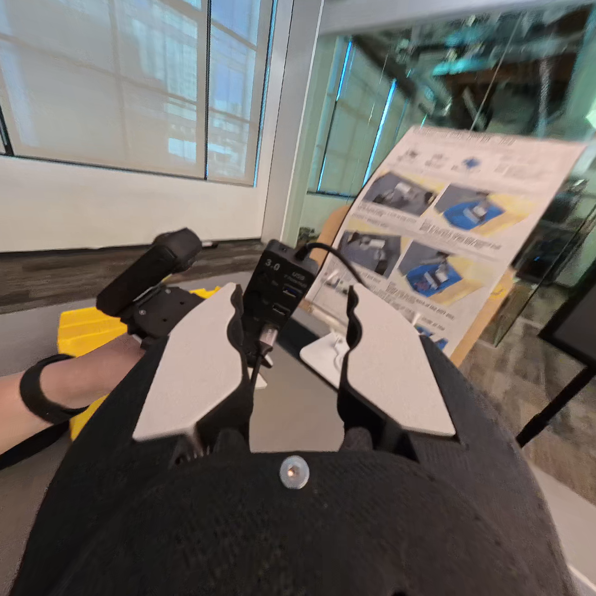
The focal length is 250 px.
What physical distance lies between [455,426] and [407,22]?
11.248 ft

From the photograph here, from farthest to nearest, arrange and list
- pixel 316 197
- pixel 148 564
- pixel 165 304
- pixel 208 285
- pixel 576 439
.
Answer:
pixel 316 197, pixel 576 439, pixel 208 285, pixel 165 304, pixel 148 564

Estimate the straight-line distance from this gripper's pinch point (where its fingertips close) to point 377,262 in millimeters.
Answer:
361

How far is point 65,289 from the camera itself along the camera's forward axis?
1819mm

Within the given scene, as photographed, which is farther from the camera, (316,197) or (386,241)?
(316,197)

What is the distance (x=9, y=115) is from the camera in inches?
69.76

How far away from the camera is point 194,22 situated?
227.7cm

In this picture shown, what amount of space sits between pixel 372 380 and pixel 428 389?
0.016 m

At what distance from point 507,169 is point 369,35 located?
436.0 cm

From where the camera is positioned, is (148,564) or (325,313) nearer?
(148,564)

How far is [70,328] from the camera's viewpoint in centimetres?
43.1

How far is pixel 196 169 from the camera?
2.825 meters

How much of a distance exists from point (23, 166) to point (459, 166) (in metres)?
2.843

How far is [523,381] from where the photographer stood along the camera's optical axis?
1.971 meters

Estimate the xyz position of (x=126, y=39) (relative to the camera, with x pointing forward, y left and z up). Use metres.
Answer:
(2.022, 1.387, 2.092)

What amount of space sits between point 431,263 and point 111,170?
9.358 ft

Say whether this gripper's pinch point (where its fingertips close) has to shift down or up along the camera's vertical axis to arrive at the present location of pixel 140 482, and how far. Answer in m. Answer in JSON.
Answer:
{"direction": "down", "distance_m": 0.045}

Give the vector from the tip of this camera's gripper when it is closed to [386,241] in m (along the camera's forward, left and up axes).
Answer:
(0.318, -0.166, 0.098)

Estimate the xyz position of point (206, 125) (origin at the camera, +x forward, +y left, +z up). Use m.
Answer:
(2.716, 0.989, 1.869)

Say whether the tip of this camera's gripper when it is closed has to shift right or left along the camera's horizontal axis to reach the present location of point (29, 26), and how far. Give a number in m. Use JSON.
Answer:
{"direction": "left", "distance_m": 1.810}

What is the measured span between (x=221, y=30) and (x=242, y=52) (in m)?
0.265

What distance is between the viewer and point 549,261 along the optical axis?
15.226 ft

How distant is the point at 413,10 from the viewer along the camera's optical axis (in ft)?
7.020

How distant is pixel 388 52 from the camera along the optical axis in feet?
12.109

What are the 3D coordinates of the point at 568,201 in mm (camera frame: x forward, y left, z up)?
(4530, -4900, 1740)

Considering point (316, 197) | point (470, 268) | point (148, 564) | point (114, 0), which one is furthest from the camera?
point (316, 197)

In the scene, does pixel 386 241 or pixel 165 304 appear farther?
pixel 386 241
